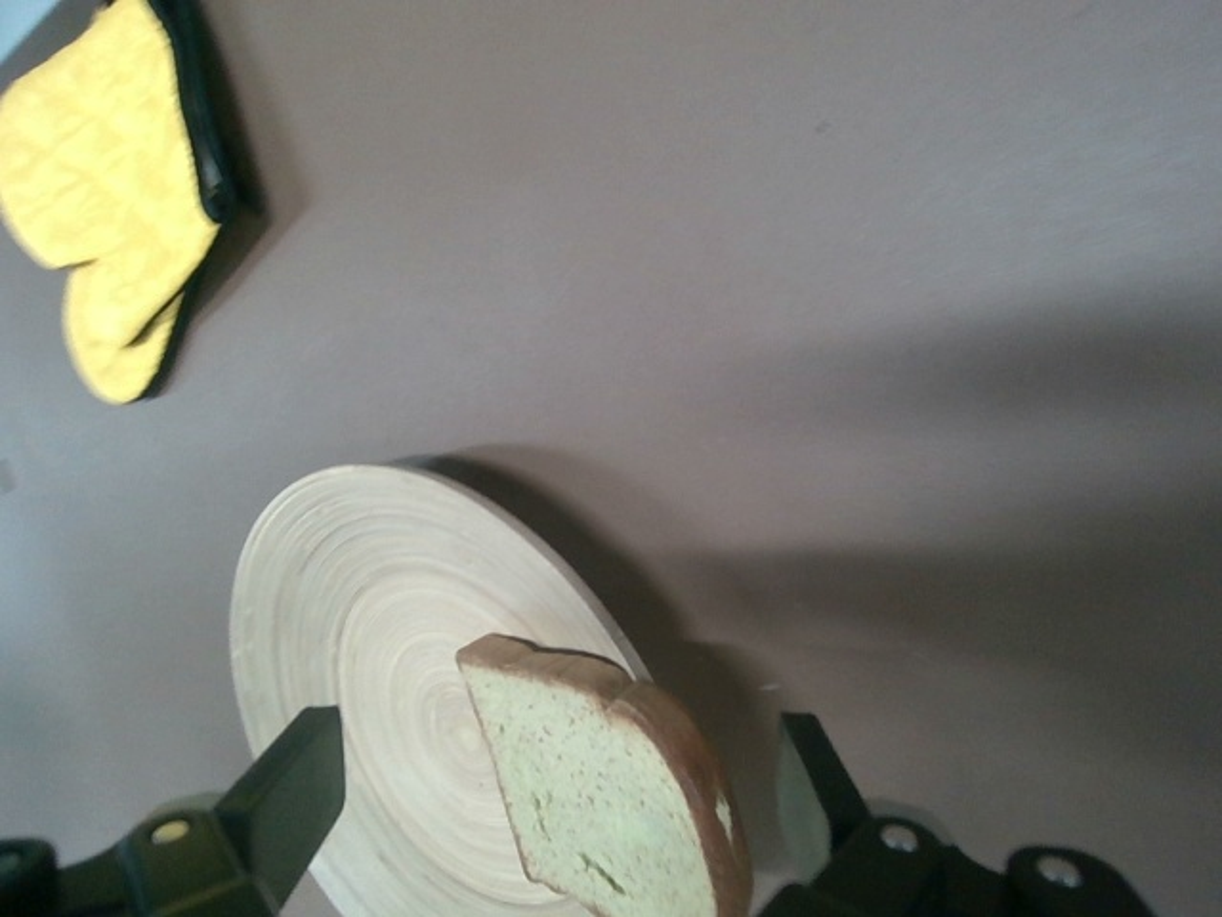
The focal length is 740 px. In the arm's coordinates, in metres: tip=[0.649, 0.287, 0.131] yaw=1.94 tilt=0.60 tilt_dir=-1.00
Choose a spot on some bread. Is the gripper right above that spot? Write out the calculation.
Bread: at (608, 774)
Going straight down, the gripper lands at: (786, 550)
Gap right in the picture ≈ -0.041 m
Gap up in the picture ≈ -0.075 m
Picture right, in the arm's axes = (cos(yaw), sin(yaw)) = (cos(1.94), sin(1.94)) = (-0.361, 0.933)
Picture up, in the arm's axes = (-sin(yaw), cos(yaw)) = (-0.933, -0.361)
Move = gap right · picture right + gap up · picture up = -0.041 · (-0.361, 0.933) + (-0.075) · (-0.933, -0.361) = (0.085, -0.011) m
Target = tip + move = (0.649, 0.287) + (0.085, -0.011) = (0.734, 0.276) m
Length of the move = √(0.085² + (-0.011)²) = 0.086 m
Lined up (within 0.02 m)? 0.086 ≥ 0.02, so no
